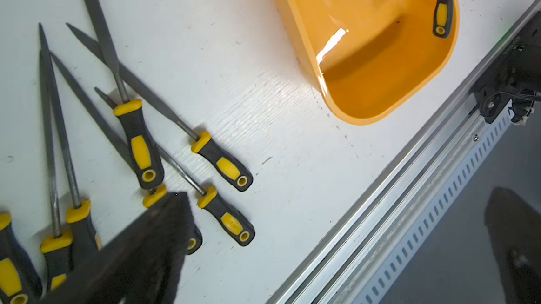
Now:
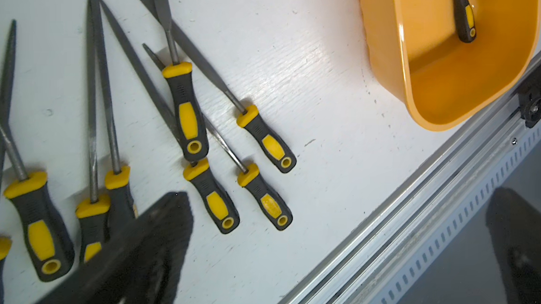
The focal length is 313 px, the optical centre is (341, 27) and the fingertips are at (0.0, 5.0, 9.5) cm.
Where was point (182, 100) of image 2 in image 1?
[134, 134]
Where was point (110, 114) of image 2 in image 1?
[67, 154]
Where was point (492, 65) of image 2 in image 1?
[421, 55]
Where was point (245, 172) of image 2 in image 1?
[203, 194]
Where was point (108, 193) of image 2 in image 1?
[70, 227]
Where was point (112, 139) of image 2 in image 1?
[70, 176]
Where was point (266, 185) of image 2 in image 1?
[226, 205]
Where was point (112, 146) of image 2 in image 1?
[71, 183]
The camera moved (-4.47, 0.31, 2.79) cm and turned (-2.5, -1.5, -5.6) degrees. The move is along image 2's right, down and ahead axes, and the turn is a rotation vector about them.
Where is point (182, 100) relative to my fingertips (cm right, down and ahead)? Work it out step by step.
Match in image 1: (134, 134)
Lens distortion: small
With the camera's turn undone = (134, 134) rotated by (2.5, 1.5, 5.6) degrees = (140, 98)
Shift in x = 140 - 182 = -42 px
Pixels from centre = 140 - 341 = -201 px
Depth = (focal length * move right - pixels from centre * move ahead) / shift = (313 * (-4.47) - (-201) * 2.79) / (-42) = (-1399.11 - (-560.79)) / (-42) = -838.32 / (-42) = 20.0 cm
Right of the camera ~ -10.2 cm
Down from the camera ~ 4.4 cm
Offset = (right, down, depth) - fingertips = (-10.2, 4.4, 20.0) - (0.0, 5.0, 9.5) = (-10.2, -0.6, 10.5) cm
Would the fingertips close on that exact spot? no
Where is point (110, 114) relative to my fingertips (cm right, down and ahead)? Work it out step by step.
Match in image 1: (67, 154)
Lens distortion: small
With the camera's turn undone = (67, 154) rotated by (2.5, 1.5, 5.6) degrees = (75, 110)
Shift in x = 75 - 110 = -35 px
Pixels from centre = 75 - 341 = -266 px
Depth = (focal length * move right - pixels from centre * move ahead) / shift = (313 * (-4.47) - (-266) * 2.79) / (-35) = (-1399.11 - (-742.14)) / (-35) = -656.97 / (-35) = 18.8 cm
Right of the camera ~ -13.9 cm
Down from the camera ~ 4.9 cm
Offset = (right, down, depth) - fingertips = (-13.9, 4.9, 18.8) - (0.0, 5.0, 9.5) = (-13.9, -0.1, 9.3) cm
Would the fingertips close on that exact spot? no
